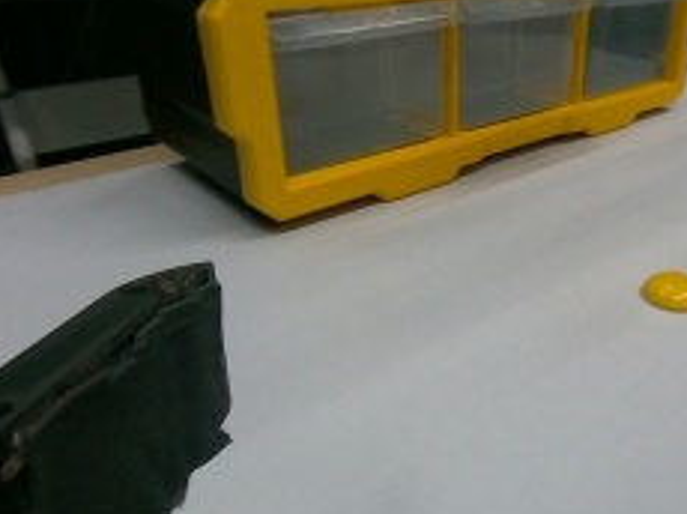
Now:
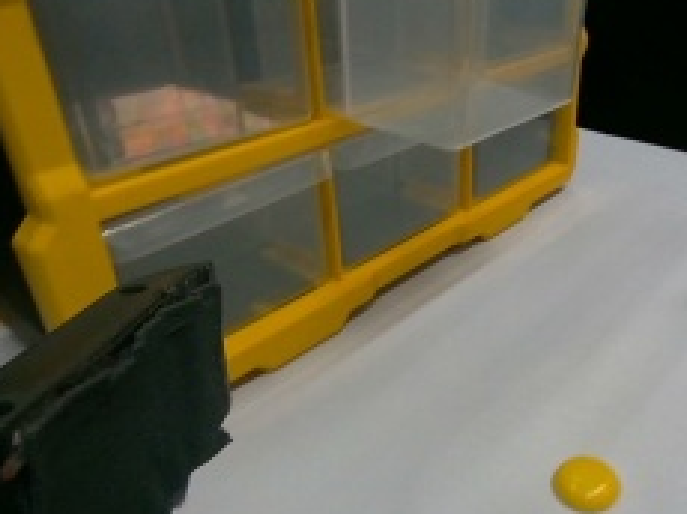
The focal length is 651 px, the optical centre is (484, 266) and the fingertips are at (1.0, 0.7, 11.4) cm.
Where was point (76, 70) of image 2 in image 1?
out of view
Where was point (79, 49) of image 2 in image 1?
out of view
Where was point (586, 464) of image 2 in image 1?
[677, 277]
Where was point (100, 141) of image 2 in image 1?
out of view
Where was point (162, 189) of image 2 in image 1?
out of view
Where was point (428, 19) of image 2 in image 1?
out of view
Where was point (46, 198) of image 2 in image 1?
out of view
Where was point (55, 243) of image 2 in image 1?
[230, 14]
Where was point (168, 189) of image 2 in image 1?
out of view
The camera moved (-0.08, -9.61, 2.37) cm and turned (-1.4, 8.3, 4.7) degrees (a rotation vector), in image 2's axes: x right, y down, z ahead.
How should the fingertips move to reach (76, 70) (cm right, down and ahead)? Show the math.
In image 1: out of view, so can't triangulate
Depth by eye ≈ 23.3 cm
Right of the camera ≈ -14.8 cm
Down from the camera ≈ -7.1 cm
From the fingertips = (right, down, depth) - fingertips = (-14.8, -7.1, 23.3) - (1.0, 0.7, 11.4) = (-15.8, -7.8, 11.9) cm
Between the fingers? no
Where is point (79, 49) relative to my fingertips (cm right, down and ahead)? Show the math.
In image 1: out of view, so can't triangulate
Depth by eye ≈ 23.2 cm
Right of the camera ≈ -14.6 cm
Down from the camera ≈ -7.8 cm
From the fingertips = (right, down, depth) - fingertips = (-14.6, -7.8, 23.2) - (1.0, 0.7, 11.4) = (-15.6, -8.5, 11.8) cm
Between the fingers? no
